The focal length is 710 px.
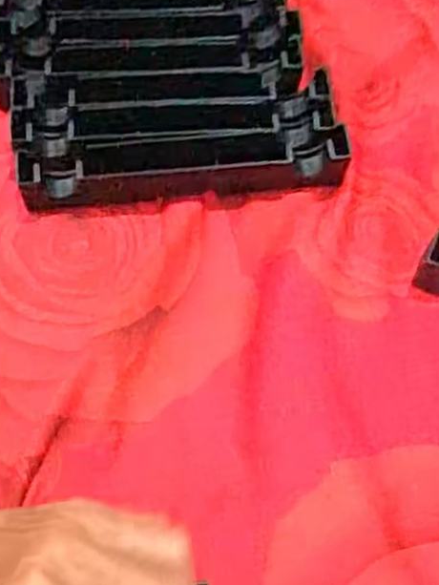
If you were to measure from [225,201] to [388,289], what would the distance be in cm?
11.3

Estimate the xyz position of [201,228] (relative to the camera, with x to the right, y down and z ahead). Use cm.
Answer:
(-1.1, -3.6, 43.7)

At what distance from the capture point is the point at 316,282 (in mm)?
427

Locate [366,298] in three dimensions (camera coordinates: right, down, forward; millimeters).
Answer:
(86, 5, 427)

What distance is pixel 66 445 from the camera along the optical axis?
36.2 centimetres

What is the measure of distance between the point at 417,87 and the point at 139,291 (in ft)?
0.784

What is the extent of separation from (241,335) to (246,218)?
0.080 meters

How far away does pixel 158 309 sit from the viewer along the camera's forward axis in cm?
40.5

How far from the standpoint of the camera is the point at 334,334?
16.14 inches

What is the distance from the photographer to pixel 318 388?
39.1 centimetres

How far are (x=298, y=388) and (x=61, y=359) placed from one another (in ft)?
0.434

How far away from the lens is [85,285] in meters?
0.417

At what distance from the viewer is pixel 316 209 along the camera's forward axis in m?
0.450

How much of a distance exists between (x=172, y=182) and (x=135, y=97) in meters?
0.060

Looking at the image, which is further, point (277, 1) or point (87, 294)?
point (277, 1)

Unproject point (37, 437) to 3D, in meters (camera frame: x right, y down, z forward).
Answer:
(-0.097, 0.077, 0.364)

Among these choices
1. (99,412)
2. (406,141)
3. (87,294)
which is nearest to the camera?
(99,412)

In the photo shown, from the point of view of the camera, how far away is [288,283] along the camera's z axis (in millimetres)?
424

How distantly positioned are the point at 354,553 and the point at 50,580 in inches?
6.87

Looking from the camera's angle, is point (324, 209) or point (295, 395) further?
point (324, 209)

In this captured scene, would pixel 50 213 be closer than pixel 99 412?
No

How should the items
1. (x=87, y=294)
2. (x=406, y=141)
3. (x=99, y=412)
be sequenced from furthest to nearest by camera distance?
(x=406, y=141) → (x=87, y=294) → (x=99, y=412)

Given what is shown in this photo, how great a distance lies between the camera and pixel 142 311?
0.401 metres
